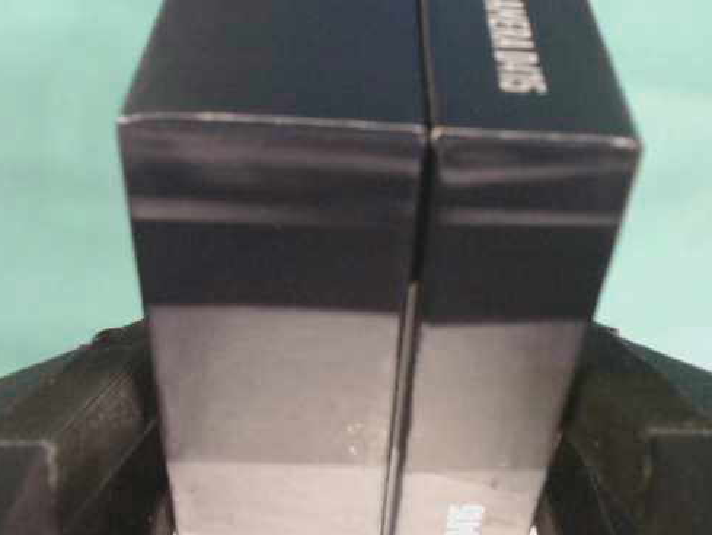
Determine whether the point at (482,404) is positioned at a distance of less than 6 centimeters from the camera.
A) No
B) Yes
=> A
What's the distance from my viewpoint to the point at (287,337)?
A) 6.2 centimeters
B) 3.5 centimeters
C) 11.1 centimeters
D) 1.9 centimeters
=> C
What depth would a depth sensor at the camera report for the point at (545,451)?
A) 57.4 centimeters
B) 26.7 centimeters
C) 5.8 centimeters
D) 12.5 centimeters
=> D
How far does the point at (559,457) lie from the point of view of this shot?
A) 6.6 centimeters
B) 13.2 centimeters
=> B
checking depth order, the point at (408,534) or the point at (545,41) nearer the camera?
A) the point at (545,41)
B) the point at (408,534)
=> A
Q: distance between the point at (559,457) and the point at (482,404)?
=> 2.1 centimeters
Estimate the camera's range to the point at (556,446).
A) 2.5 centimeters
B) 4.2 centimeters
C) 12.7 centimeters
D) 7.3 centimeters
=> C
